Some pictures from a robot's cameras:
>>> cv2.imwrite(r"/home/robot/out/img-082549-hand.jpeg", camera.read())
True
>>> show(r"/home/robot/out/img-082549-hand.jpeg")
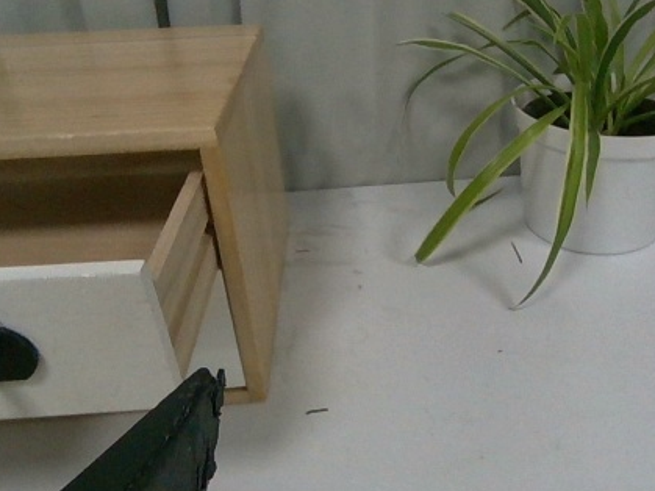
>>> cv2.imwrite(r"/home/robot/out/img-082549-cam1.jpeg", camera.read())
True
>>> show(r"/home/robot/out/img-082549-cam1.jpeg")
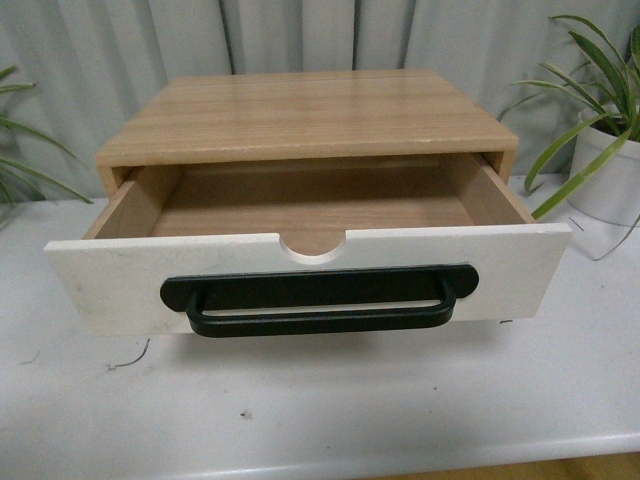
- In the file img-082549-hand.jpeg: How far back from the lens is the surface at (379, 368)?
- roughly 48.1 centimeters
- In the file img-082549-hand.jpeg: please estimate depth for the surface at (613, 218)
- roughly 54.9 centimeters
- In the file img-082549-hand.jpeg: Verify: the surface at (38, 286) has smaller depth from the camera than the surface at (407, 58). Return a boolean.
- true
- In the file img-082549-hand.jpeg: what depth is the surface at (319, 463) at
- roughly 41.0 centimeters
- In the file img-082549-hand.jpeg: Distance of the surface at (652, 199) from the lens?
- roughly 54.0 centimeters
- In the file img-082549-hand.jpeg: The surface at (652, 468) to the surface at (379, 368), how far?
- roughly 20.2 centimeters
